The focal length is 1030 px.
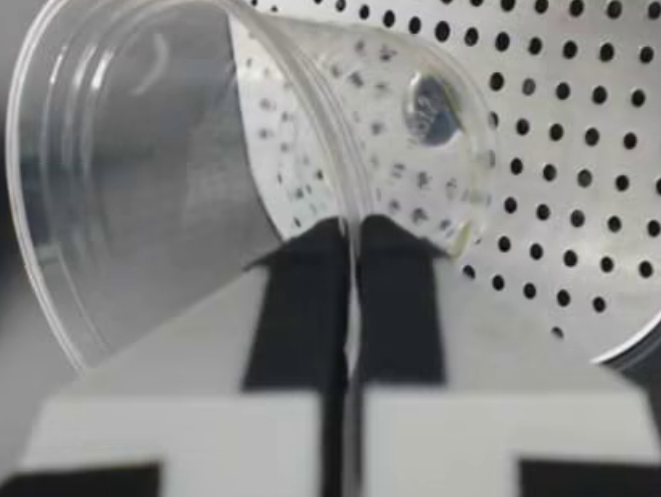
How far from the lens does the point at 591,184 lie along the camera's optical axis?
0.218 m

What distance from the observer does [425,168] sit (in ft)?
0.814

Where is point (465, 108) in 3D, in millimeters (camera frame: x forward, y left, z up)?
(240, -32, 33)

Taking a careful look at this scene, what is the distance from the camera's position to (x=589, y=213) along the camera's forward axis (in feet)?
0.720

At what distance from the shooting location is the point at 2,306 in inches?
19.89

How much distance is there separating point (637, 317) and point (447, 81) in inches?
2.79

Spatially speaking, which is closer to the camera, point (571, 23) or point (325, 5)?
point (571, 23)

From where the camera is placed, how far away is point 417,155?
249 mm

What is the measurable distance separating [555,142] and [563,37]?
2.2 cm

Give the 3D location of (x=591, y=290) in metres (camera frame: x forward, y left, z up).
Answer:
(0.221, -0.056, -0.009)

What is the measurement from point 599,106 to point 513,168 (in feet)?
0.090

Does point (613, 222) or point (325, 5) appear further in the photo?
point (325, 5)

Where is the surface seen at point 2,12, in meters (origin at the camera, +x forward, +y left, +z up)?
(0.467, 0.149, 0.108)

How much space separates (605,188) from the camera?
0.216m

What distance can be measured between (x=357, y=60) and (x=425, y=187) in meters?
0.037

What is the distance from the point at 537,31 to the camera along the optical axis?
22.3 centimetres

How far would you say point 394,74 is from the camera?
25.1cm

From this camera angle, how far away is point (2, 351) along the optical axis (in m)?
0.510

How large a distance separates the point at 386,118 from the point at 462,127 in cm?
2.1

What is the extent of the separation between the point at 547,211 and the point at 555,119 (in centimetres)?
2.2
